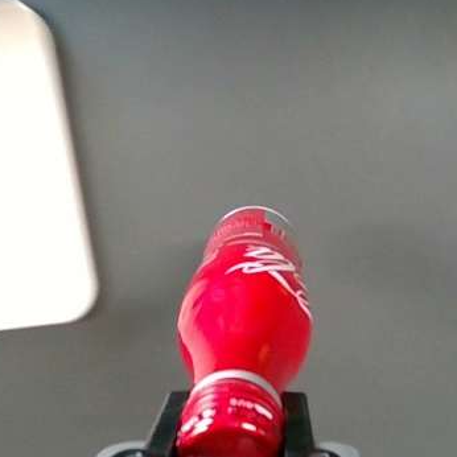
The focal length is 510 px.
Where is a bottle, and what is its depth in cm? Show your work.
Pixel: (245, 326)
Opposite edges: (182, 357), (305, 357)
Size in the image = 305 - 182 = 123 px
True size ≈ 3.9 cm
Distance from the camera = focal length * true size / size in the image = 510 * 3.9 / 123 = 16.2 cm
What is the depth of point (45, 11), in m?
0.405
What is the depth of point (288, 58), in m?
0.405
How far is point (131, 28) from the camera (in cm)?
40.5
